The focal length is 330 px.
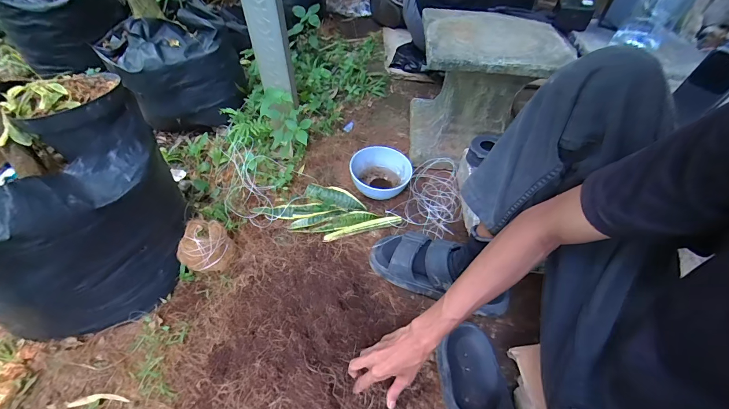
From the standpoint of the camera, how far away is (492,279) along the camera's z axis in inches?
17.34

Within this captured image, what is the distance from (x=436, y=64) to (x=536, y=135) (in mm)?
355

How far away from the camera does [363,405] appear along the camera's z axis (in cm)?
53.0

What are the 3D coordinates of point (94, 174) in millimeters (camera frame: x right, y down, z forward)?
(-397, -45, 487)

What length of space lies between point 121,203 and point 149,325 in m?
0.251

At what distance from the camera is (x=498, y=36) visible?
2.541ft

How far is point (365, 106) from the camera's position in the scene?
3.640ft

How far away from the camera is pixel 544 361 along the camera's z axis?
43.9 centimetres

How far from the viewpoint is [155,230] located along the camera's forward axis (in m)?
0.565

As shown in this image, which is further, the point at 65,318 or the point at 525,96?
the point at 525,96

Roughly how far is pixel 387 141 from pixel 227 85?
19.02 inches

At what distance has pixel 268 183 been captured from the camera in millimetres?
818

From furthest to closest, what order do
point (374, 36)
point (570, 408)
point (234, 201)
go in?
point (374, 36) > point (234, 201) > point (570, 408)

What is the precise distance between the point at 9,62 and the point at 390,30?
4.857ft

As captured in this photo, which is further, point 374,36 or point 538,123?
point 374,36

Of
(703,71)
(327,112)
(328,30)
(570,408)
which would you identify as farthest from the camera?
(328,30)

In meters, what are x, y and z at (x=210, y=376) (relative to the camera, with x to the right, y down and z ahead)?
(-0.253, 0.284, 0.544)

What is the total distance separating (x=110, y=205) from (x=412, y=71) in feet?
3.312

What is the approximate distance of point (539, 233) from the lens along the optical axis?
396 millimetres

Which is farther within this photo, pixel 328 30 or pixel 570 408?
pixel 328 30

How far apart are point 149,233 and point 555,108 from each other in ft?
2.058

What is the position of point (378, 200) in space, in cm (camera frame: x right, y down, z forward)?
(3.3, -1.1, 80.3)

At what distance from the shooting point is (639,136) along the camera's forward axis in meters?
0.347
